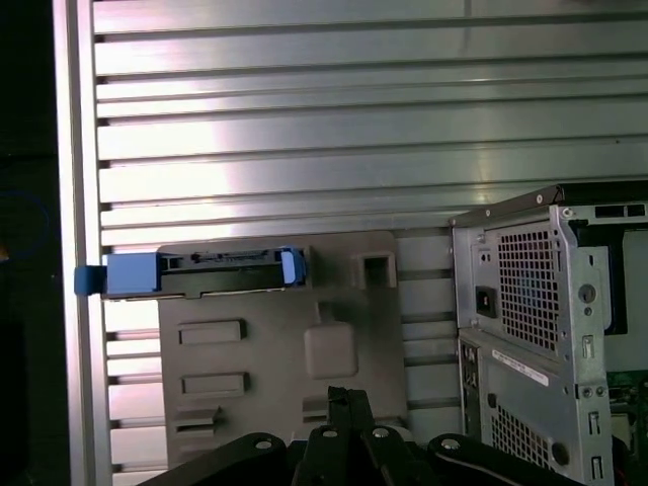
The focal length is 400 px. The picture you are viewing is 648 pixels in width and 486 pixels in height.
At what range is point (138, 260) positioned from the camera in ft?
0.688

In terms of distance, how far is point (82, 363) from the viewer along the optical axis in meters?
0.362

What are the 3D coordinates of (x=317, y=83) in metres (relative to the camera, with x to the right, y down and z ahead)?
(-0.007, -0.155, 0.377)

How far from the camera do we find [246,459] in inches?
3.80

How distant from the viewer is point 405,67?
1.245 feet

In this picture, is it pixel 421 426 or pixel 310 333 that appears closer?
pixel 310 333

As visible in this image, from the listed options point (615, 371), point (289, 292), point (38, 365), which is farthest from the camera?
point (38, 365)

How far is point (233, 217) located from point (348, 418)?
0.898 feet

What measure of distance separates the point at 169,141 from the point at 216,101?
0.187ft

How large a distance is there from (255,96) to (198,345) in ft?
0.772

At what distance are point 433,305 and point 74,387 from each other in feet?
1.108

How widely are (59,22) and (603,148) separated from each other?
1.744 ft

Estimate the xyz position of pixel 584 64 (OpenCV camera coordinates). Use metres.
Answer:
(0.253, -0.178, 0.384)

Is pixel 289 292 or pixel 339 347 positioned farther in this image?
pixel 289 292

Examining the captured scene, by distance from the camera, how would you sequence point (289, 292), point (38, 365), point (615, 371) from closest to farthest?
point (615, 371)
point (289, 292)
point (38, 365)

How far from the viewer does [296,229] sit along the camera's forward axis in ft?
1.218

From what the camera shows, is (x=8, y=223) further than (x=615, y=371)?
Yes

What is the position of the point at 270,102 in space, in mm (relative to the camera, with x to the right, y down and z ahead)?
(-50, -136, 375)

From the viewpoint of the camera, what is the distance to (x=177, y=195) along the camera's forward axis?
0.370 m

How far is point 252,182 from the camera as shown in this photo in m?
0.372

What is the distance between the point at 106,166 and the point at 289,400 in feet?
0.900

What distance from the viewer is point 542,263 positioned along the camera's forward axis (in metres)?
0.251

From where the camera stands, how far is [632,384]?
1.161ft
